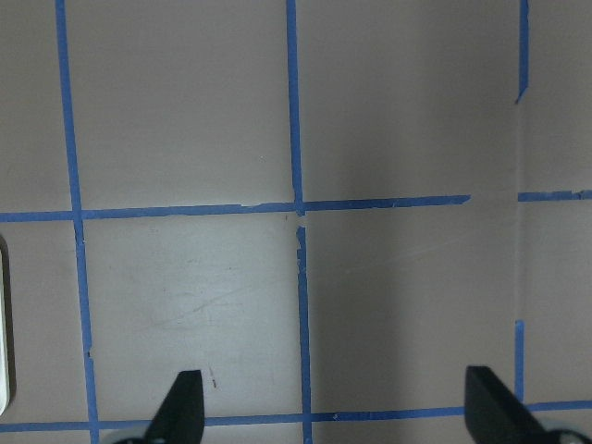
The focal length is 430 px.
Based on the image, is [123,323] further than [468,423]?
Yes

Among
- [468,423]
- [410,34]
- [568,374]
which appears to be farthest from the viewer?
[568,374]

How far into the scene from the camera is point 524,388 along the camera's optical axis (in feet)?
1.59

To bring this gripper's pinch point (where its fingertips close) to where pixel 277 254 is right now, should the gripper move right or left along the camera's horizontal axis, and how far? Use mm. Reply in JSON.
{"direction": "left", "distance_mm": 35}

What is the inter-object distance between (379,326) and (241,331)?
15.3 centimetres

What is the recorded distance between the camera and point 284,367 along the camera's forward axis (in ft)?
1.57

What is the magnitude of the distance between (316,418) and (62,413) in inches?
11.32

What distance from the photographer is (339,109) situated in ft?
1.49

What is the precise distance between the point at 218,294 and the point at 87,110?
240 mm

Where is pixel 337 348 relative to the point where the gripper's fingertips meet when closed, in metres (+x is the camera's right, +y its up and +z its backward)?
(0.031, -0.082, -0.318)

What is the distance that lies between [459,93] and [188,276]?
0.35m

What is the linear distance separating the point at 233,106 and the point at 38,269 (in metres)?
0.28

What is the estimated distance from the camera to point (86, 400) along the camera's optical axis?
48.2 centimetres

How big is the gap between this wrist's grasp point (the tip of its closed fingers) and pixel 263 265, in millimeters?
313

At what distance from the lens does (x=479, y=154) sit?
460 millimetres

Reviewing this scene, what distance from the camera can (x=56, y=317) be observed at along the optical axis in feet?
1.55

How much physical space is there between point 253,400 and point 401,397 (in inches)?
6.57

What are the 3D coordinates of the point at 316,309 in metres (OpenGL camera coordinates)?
(0.020, -0.095, -0.474)

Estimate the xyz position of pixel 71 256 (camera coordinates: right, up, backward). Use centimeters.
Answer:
(-24.7, -3.6, -46.6)

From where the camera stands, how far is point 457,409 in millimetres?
485

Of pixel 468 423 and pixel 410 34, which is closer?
pixel 468 423

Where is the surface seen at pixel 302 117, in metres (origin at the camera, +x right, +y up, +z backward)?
(0.004, 0.112, -0.455)

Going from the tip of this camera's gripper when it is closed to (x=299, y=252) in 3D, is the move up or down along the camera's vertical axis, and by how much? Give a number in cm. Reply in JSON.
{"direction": "up", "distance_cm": 2.5}

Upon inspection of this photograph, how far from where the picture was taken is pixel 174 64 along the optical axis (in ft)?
1.47

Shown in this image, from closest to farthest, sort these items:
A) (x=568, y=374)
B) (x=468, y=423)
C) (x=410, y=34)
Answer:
(x=468, y=423)
(x=410, y=34)
(x=568, y=374)

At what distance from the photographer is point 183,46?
0.45 m
